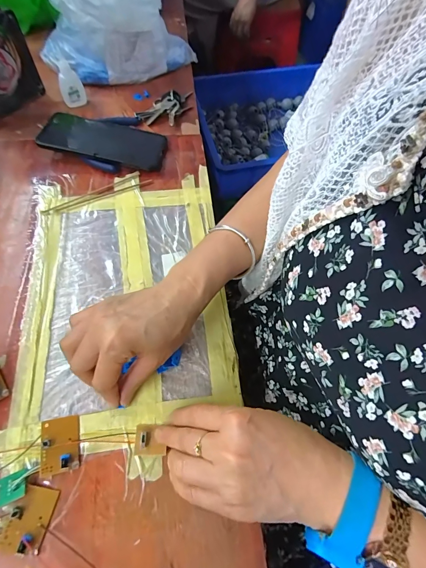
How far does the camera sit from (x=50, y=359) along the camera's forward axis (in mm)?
324

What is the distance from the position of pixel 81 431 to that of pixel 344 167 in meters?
0.304

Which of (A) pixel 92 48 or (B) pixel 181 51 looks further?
(B) pixel 181 51

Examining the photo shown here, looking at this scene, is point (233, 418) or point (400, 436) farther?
point (233, 418)

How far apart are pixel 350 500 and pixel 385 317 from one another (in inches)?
5.20

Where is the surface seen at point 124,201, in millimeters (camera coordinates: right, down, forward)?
(-122, -114, 427)

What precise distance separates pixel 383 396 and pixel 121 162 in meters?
0.425

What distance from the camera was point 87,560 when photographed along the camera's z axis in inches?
9.93

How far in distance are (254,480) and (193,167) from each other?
40.1 centimetres

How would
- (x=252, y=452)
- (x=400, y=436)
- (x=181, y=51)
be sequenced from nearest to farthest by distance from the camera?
1. (x=400, y=436)
2. (x=252, y=452)
3. (x=181, y=51)

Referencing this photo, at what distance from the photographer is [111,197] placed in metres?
0.431

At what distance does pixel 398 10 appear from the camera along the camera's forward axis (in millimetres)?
170

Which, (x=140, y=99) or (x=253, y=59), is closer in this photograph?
(x=140, y=99)

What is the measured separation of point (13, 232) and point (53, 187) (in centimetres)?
8.8

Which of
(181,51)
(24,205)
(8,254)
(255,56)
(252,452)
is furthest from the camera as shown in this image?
(255,56)

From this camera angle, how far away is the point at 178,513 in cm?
26.8

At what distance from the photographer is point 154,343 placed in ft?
0.875

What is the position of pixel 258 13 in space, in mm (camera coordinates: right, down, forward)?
(184, -1106, 1251)

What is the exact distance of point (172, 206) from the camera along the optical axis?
1.393 ft

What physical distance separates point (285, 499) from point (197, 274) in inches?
7.12

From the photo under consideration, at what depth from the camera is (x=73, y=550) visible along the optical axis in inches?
10.06

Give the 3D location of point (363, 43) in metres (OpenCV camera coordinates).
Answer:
(0.090, -0.145, 0.185)

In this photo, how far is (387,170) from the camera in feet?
0.541
